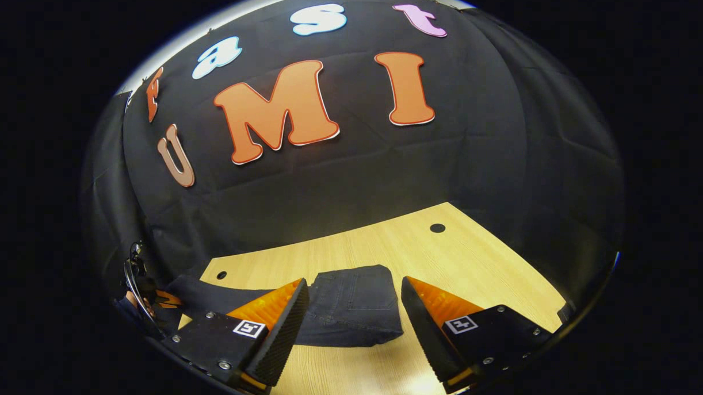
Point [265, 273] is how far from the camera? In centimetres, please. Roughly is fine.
54 cm
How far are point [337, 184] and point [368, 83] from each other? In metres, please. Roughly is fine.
0.37 m
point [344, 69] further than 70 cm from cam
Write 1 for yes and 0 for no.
0
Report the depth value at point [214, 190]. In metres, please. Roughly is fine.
0.53 m
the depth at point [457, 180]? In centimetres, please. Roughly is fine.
65 cm
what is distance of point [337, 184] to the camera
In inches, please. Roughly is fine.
23 in
